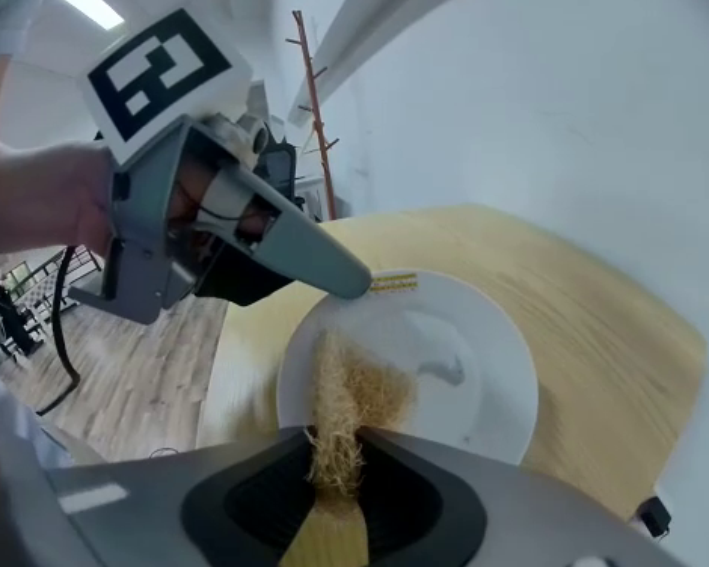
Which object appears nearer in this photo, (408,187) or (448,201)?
(448,201)

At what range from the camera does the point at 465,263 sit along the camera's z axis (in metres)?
0.297

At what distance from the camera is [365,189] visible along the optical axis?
51.02 inches

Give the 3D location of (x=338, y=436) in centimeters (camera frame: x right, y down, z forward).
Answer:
(-0.6, 6.6, 8.4)

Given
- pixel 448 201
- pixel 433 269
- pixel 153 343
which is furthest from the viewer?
pixel 153 343

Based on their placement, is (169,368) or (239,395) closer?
(239,395)

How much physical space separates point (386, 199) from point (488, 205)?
61.8 centimetres

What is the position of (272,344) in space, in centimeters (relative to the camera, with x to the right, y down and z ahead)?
(-7.9, 5.8, 20.4)

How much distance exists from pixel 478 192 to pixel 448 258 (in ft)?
1.247

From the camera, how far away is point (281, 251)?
12.2 cm

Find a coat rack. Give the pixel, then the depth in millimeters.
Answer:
(320, 137), 1129 millimeters

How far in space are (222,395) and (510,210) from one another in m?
0.634

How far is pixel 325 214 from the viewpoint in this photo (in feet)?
5.666

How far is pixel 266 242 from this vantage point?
0.379 ft

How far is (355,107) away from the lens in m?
1.094

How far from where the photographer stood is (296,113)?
2119 mm

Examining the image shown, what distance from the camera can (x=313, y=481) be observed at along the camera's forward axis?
73mm

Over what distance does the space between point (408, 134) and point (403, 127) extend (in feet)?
0.133

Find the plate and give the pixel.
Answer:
[457, 373]
